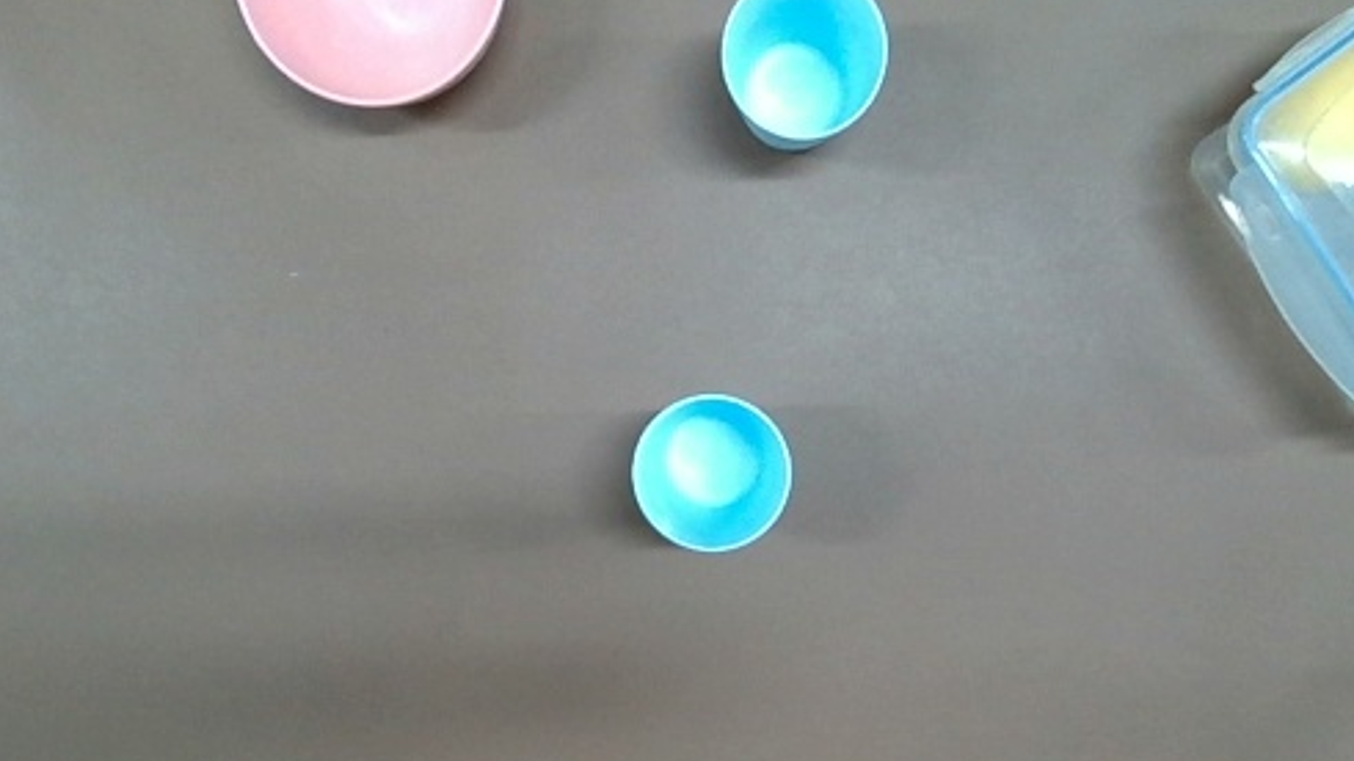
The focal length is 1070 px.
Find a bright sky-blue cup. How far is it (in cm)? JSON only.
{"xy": [801, 45], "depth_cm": 54.5}
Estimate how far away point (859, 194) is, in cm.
57.0
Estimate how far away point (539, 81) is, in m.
0.56
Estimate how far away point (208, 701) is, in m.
0.63
